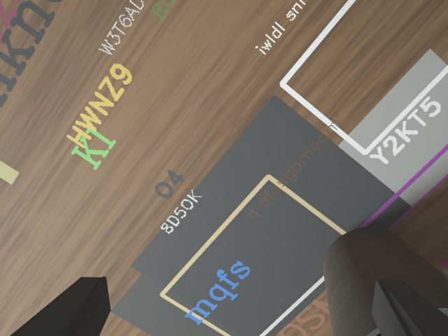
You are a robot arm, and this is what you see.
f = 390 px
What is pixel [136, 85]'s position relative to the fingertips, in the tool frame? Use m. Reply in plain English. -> 0.059 m to the left, 0.045 m up and 0.125 m forward in the gripper frame.
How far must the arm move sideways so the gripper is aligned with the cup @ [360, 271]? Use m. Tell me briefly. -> About 0.066 m to the right.
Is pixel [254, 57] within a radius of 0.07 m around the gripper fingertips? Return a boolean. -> False
